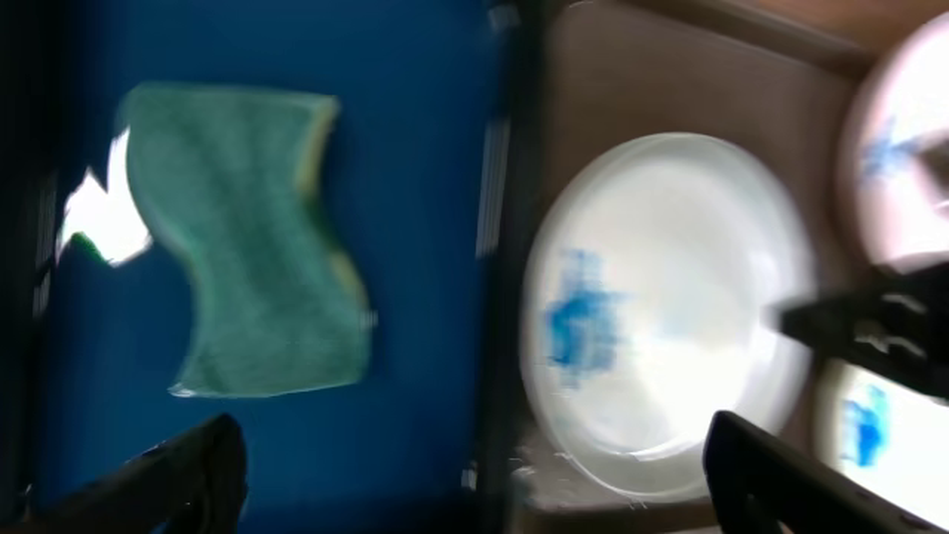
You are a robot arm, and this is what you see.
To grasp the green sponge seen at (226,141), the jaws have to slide left.
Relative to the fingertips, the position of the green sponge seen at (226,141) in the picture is higher.
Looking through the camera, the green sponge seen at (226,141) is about 16.9 centimetres away.
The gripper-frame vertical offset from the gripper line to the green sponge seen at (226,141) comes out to 3.8 centimetres up.
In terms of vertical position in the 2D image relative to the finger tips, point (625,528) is further down.
